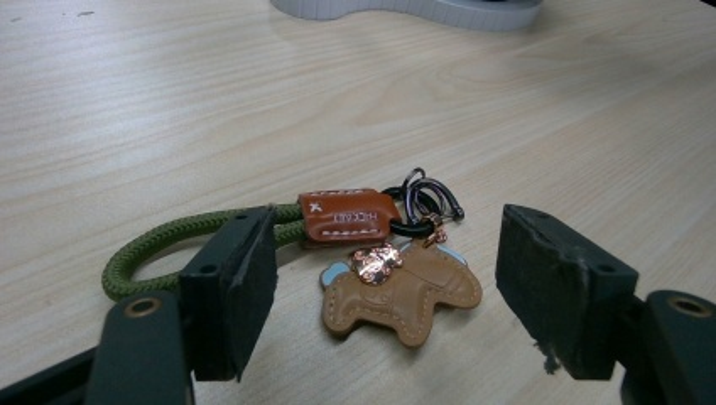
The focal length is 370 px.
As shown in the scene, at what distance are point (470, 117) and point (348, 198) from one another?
0.355 ft

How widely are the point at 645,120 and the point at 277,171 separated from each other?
0.243m

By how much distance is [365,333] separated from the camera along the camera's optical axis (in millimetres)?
124

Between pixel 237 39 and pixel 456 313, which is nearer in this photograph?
pixel 456 313

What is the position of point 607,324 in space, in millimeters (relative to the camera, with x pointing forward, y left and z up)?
(67, -46, -22)

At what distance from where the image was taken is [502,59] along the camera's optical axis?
262mm

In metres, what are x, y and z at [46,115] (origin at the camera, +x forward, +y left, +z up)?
(0.161, 0.138, 0.039)

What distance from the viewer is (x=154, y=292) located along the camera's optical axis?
68 mm

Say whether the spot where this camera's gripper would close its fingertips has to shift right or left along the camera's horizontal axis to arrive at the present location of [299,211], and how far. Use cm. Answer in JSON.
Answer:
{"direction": "left", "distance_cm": 3.1}

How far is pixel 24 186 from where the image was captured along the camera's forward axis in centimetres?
13.8

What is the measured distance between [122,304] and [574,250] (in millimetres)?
86

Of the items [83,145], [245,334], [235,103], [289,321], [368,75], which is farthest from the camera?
[368,75]

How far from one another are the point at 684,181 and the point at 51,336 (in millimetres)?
298

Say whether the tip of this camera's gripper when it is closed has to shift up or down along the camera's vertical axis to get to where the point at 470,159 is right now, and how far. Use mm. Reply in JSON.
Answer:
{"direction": "up", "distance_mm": 30}

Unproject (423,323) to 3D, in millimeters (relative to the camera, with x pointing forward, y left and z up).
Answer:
(122, -22, -40)

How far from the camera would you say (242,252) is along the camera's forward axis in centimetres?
7.5

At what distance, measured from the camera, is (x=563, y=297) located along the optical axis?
0.072m

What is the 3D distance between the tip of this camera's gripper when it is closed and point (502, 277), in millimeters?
36

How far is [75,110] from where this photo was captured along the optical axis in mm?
166

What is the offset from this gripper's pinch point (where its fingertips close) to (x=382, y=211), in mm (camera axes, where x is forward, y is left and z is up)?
(29, 0, 4)

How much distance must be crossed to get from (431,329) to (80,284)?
0.118 metres

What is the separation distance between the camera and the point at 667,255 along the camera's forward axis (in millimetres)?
168

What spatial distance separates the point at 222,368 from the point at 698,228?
0.229m

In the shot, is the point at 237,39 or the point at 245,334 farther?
the point at 237,39

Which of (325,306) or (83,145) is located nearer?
(325,306)

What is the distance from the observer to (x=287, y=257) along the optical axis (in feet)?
0.450

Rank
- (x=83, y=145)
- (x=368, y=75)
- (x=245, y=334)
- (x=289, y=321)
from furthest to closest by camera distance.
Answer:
(x=368, y=75) → (x=83, y=145) → (x=289, y=321) → (x=245, y=334)
